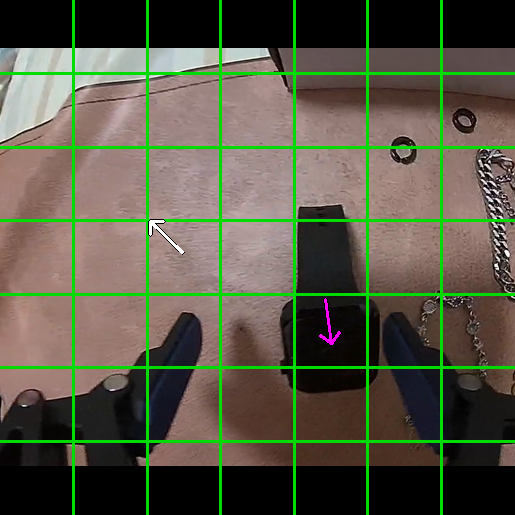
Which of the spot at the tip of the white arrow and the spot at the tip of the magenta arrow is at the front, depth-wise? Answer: The spot at the tip of the magenta arrow.
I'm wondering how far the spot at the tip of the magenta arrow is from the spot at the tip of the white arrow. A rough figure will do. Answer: 117 mm.
